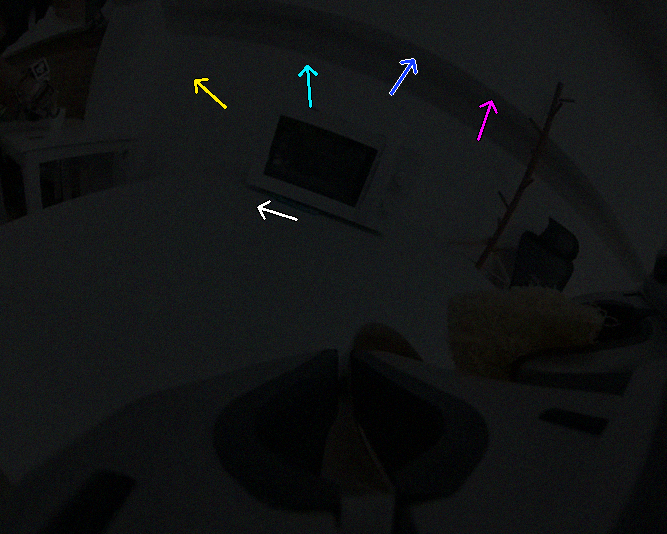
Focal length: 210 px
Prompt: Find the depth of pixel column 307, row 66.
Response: ~72.6 cm

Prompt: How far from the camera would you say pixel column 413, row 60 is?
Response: ~66.3 cm

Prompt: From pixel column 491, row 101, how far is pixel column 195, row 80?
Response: ~145.6 cm

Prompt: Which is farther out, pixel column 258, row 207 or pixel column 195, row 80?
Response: Pixel column 195, row 80

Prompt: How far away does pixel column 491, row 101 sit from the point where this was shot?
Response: ~68.2 cm

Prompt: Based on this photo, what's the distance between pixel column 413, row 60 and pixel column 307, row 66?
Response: ~47.6 cm

